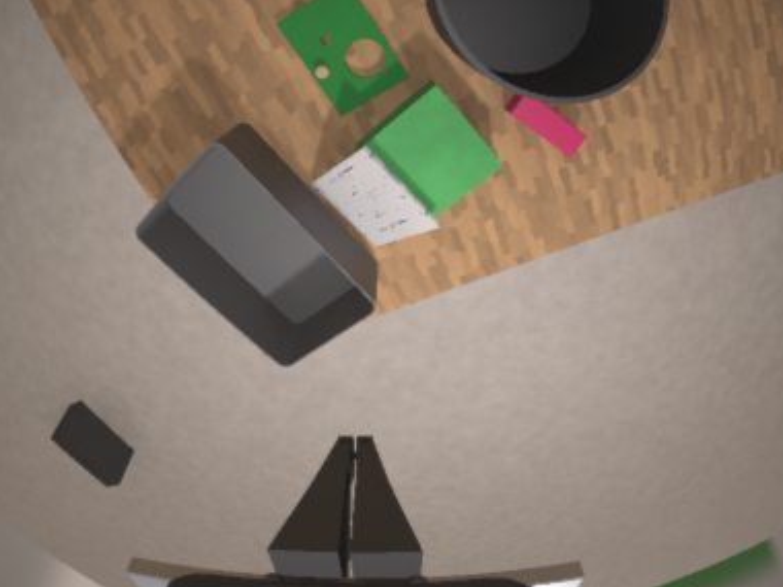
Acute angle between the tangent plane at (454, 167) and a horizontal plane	0°
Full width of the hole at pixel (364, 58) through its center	37 millimetres
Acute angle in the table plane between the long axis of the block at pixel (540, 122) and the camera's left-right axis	31°
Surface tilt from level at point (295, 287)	0°
